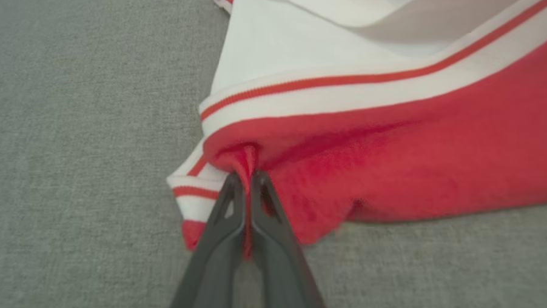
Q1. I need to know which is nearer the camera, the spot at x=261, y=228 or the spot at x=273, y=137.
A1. The spot at x=261, y=228

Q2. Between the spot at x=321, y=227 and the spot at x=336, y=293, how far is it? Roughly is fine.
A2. 2 centimetres

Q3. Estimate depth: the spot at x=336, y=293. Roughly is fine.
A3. 10 centimetres

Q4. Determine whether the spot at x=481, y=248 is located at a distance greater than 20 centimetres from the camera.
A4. Nope

